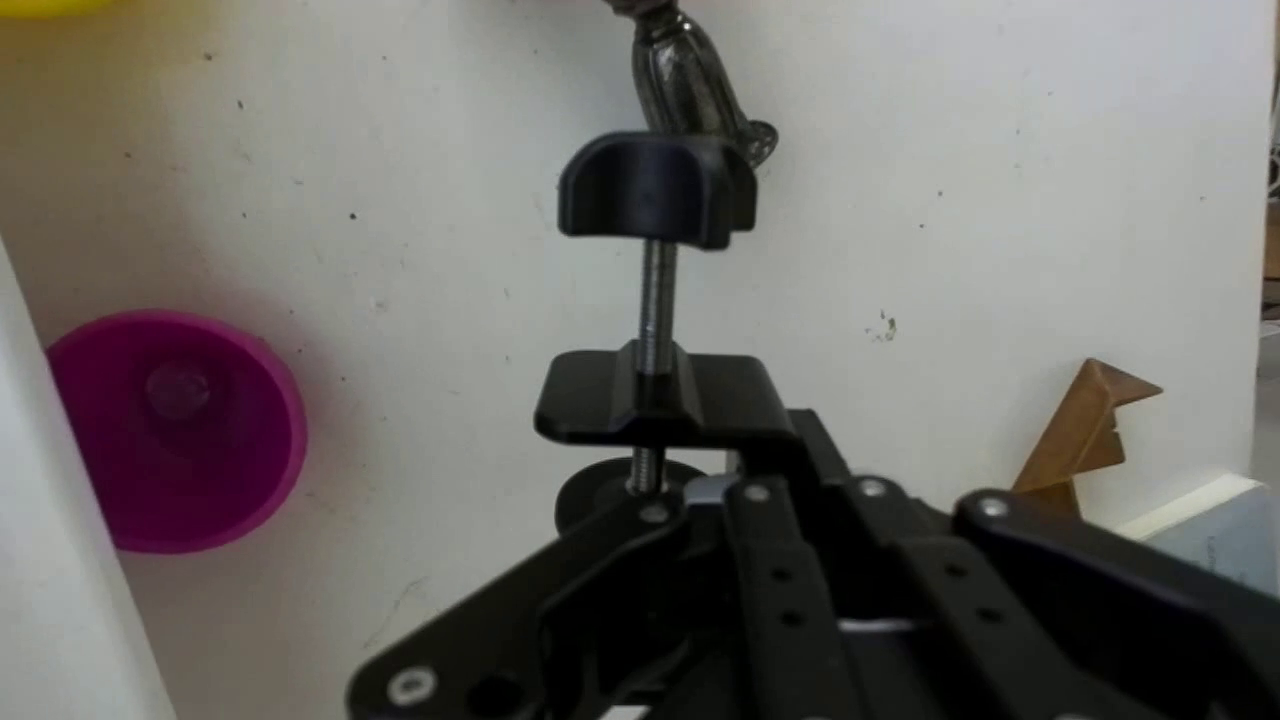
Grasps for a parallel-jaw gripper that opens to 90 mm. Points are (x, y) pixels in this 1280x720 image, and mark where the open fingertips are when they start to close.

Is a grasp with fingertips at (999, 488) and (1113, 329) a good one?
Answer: No

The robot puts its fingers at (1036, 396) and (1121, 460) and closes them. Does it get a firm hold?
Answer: Yes

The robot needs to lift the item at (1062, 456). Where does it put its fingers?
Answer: [[1026, 510], [1137, 353]]

